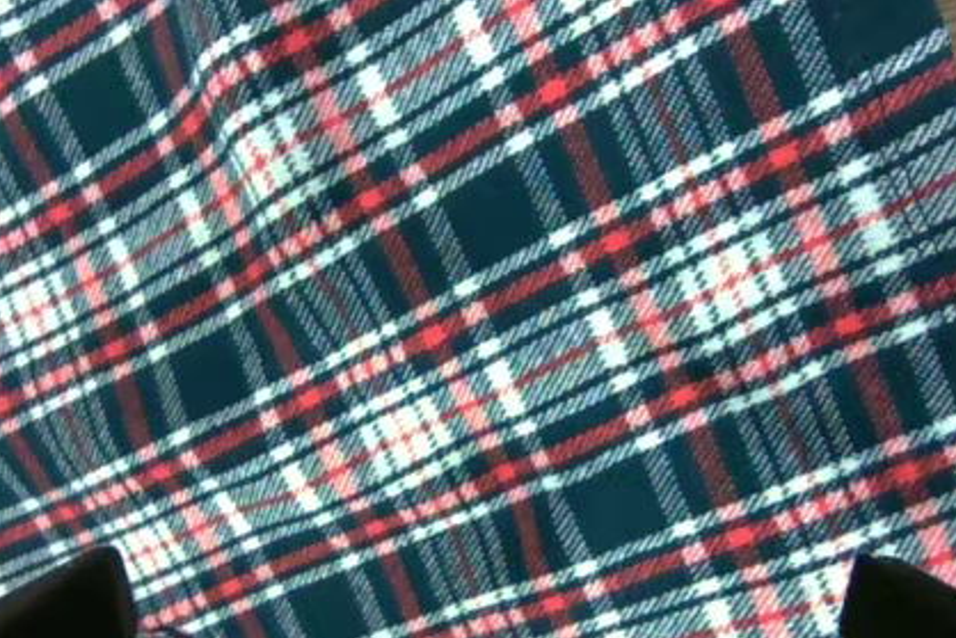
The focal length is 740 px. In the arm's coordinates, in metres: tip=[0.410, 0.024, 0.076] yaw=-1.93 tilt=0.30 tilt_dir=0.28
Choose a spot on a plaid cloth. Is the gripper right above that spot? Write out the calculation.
Plaid cloth: at (403, 261)
Where the gripper would land: (571, 397)
Error right in the image: about -0.041 m
Error up in the image: about 0.030 m
Image right, in the arm's axes = (cos(yaw), sin(yaw)) = (cos(-1.93), sin(-1.93)) = (-0.352, -0.936)
Image up, in the arm's axes = (-sin(yaw), cos(yaw)) = (0.936, -0.352)
Move = error right * image right + error up * image up = -0.041 * (-0.352, -0.936) + 0.030 * (0.936, -0.352) = (0.043, 0.028) m
New position = tip + move = (0.410, 0.024) + (0.043, 0.028) = (0.453, 0.052) m
Length of the move = sqrt(0.043^2 + 0.028^2) = 0.051 m
Lined up (within 0.02 m)? 0.051 >= 0.02, so no
